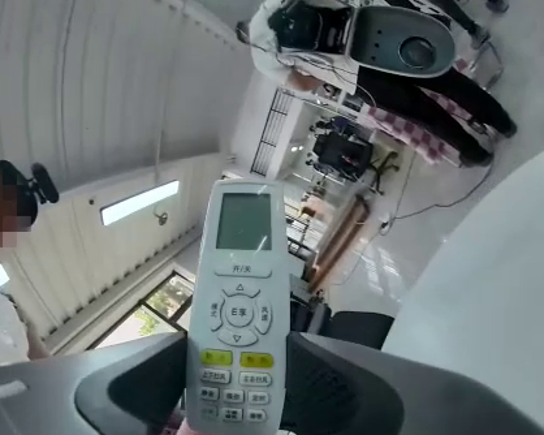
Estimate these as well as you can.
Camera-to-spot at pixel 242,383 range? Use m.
0.07 metres.
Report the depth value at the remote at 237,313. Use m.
0.09 metres.
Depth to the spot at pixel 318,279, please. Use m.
3.42 metres.
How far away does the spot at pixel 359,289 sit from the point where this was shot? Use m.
1.98 metres.
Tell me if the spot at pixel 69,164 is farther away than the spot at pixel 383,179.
No.
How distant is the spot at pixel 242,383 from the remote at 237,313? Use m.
0.03 metres.
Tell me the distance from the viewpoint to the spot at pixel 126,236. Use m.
2.37 metres.
